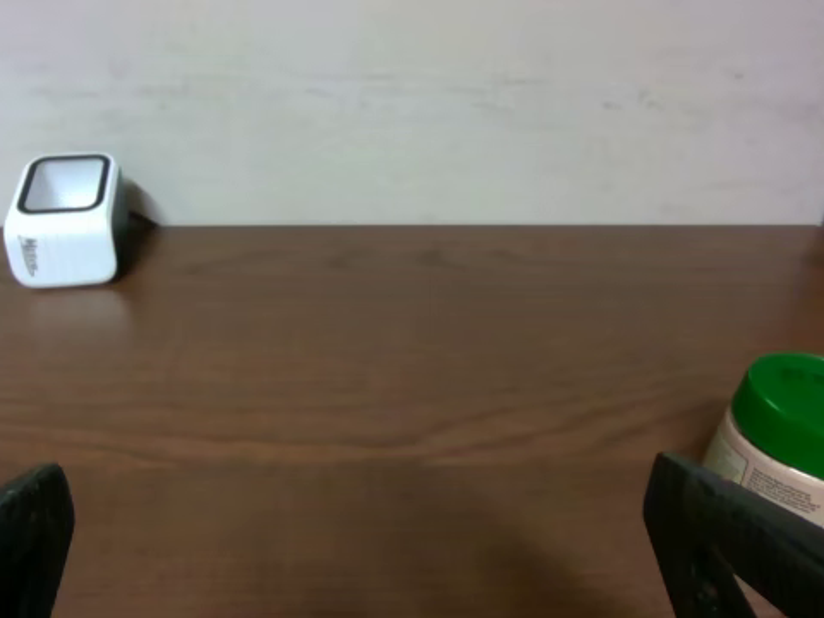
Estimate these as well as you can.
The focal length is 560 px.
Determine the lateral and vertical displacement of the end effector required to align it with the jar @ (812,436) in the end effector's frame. Right: 186 mm; down: 70 mm.
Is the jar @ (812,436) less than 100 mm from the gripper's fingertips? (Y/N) N.
